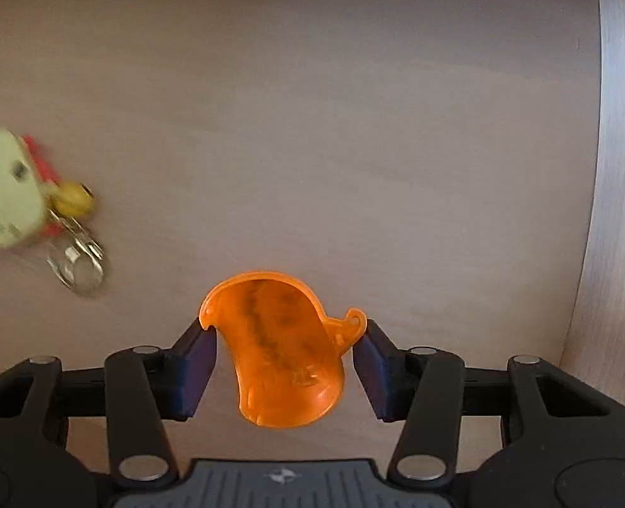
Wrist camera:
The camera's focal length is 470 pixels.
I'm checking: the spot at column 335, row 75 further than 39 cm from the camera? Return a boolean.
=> false
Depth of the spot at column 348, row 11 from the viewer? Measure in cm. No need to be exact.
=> Depth: 22 cm.
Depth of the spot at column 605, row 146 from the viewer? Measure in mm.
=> 204 mm from the camera.
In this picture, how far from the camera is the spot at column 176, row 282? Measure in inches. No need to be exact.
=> Approximately 8 in.
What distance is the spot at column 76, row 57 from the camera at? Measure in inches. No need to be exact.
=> About 9 in.
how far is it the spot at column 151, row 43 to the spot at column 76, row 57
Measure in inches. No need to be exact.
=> It comes to 2 in.
